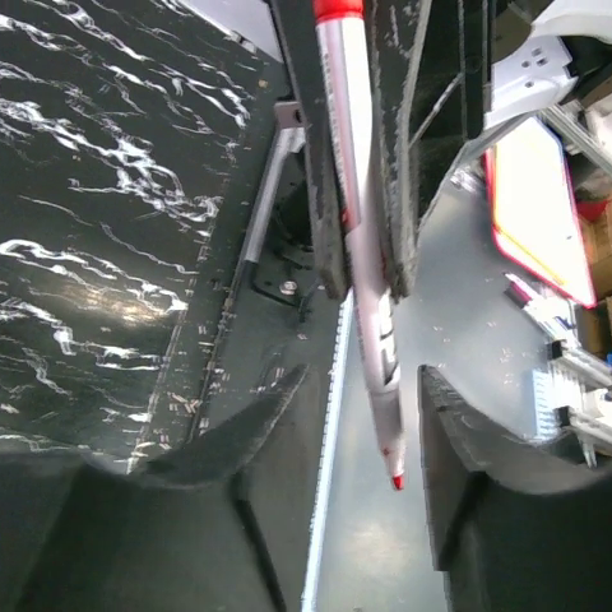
Query: Does the TCP fall short of the slim white red-capped marker pen after 6 centimeters along its heading? Write 1 for yes and 0 for no.
Result: 0
Query: Estimate the left/right move needed to align the gripper with the slim white red-capped marker pen. Use a full sentence.
Result: The left/right displacement of the slim white red-capped marker pen relative to the tool tip is 0.5 centimeters to the left.
